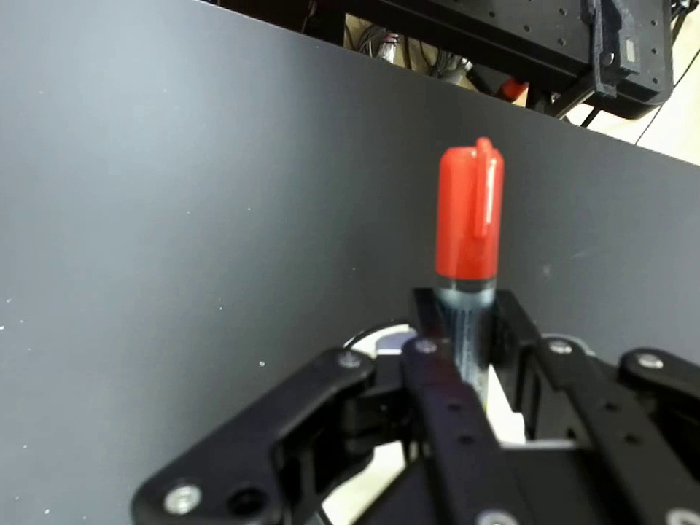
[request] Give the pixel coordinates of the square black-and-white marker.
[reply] I can't see the square black-and-white marker here.
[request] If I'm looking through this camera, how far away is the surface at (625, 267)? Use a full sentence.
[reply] The estimated depth of the surface at (625, 267) from the camera is 36.8 cm.
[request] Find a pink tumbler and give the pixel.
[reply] No pink tumbler in view, so I can't say.
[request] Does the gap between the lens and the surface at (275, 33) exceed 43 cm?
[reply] No
